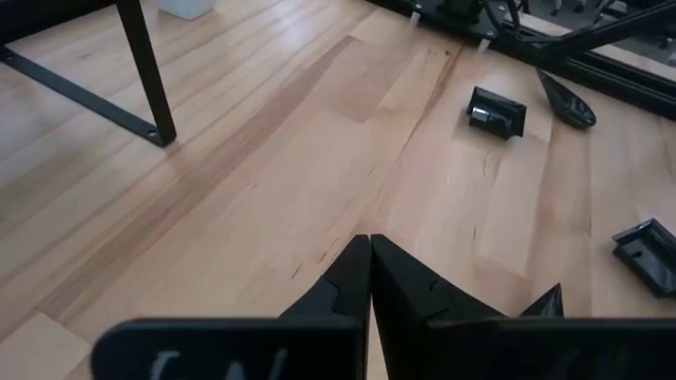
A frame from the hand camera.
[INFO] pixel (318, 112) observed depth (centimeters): 34.5
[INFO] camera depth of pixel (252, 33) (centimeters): 41.7
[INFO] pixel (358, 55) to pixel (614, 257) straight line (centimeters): 33.8
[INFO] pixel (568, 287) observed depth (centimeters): 26.4
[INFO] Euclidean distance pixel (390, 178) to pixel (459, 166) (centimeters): 7.7
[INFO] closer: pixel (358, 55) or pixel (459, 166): pixel (459, 166)
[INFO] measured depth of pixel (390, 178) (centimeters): 30.4
